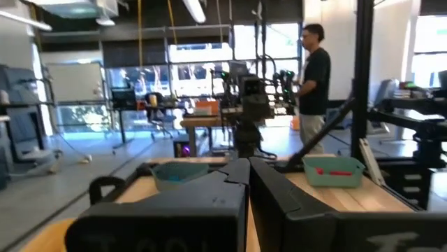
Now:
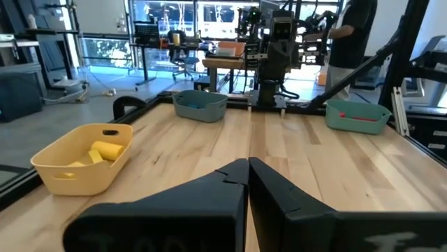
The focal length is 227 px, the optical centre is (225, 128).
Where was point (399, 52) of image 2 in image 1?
[358, 108]
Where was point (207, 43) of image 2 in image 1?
[183, 101]
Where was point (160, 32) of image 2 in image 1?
[137, 94]
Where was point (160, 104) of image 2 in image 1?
[140, 178]
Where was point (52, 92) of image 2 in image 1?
[20, 166]
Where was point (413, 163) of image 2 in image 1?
hidden
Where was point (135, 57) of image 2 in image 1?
[112, 119]
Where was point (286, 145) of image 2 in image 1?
hidden
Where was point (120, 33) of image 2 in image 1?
[97, 99]
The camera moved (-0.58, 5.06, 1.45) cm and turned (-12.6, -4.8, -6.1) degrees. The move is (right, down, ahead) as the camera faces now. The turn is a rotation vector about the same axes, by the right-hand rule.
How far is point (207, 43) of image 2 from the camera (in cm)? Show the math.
Same point in image 1: (183, 101)
Lens distortion: small
With the camera's turn undone = (183, 101) rotated by (12.6, 4.8, 6.1) degrees = (207, 45)
Disparity in y = 45 - 43 = 2 px, too small to triangulate
Depth by eye ≈ 428.4 cm
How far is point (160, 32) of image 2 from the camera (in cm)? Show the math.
Same point in image 1: (137, 94)
Lens distortion: small
With the camera's turn undone = (137, 94) rotated by (12.6, 4.8, 6.1) degrees = (160, 33)
Disparity in y = 33 - 32 = 1 px, too small to triangulate
Depth by eye ≈ 421.3 cm
